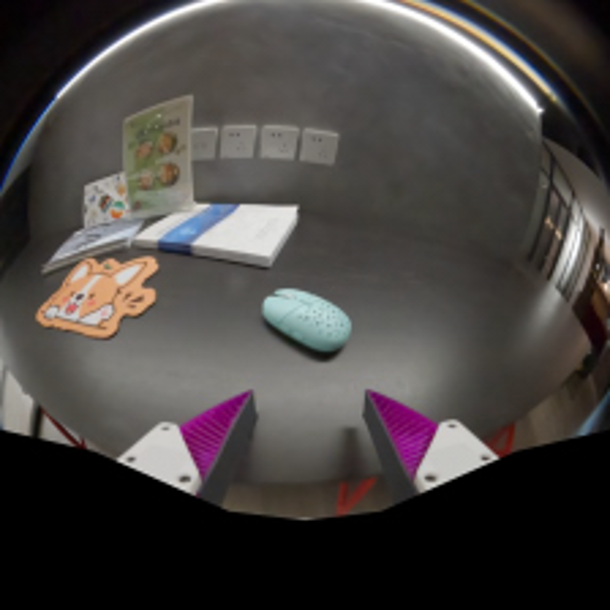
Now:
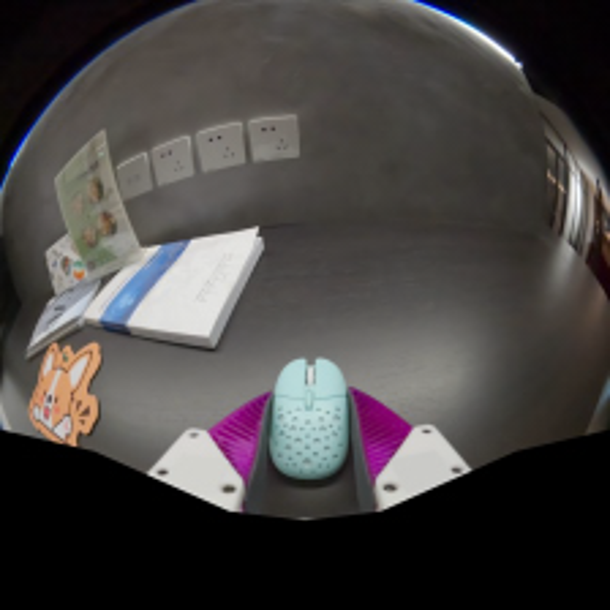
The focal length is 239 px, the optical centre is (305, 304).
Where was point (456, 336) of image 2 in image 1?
[428, 292]
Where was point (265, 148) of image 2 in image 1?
[311, 152]
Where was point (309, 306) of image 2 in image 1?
[332, 258]
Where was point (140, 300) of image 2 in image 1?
[202, 232]
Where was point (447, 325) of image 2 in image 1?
[422, 286]
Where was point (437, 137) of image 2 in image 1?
[436, 170]
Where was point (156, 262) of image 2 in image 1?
[210, 213]
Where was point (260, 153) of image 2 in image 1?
[306, 155]
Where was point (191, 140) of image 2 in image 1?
[257, 130]
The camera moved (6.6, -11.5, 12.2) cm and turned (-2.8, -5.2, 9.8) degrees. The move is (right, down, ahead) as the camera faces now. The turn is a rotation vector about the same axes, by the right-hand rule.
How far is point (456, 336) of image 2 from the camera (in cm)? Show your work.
Same point in image 1: (428, 292)
Lens distortion: too large to triangulate
Depth by eye ~ 23.5 cm
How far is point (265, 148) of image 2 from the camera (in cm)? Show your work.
Same point in image 1: (311, 152)
Lens distortion: too large to triangulate
Depth by eye ~ 36.4 cm
